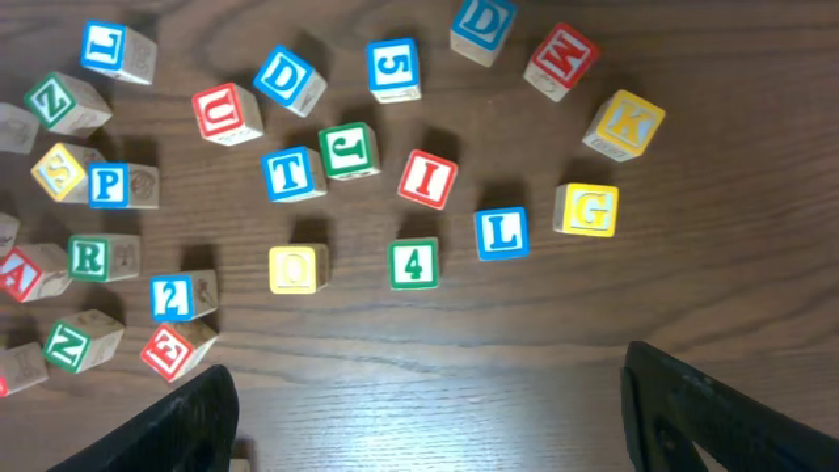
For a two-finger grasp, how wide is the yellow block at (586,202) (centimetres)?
about 3.5 cm
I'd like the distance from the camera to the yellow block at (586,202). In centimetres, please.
about 25.6 cm
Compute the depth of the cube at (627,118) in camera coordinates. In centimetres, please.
about 25.1 cm
